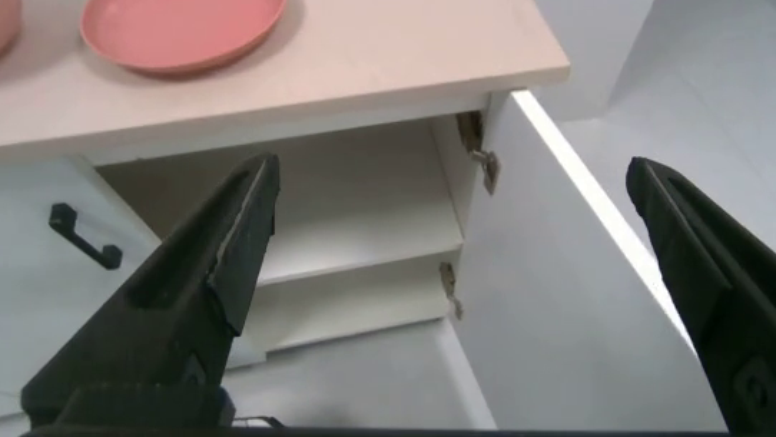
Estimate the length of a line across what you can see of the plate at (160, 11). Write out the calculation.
Physical size ~ 15.8 cm
Edge pixels: (85, 11), (281, 11)
Size in the image = 281 - 85 = 196 px
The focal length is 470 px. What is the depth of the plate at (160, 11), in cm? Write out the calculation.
Depth = focal length * physical size / size in the image = 470 * 15.8 / 196 = 37.9 cm
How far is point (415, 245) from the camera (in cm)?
69.8
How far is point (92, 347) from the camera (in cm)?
6.6
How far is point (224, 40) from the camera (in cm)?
39.4
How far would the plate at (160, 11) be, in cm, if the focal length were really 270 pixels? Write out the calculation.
Depth = focal length * physical size / size in the image = 270 * 15.8 / 196 = 21.8 cm
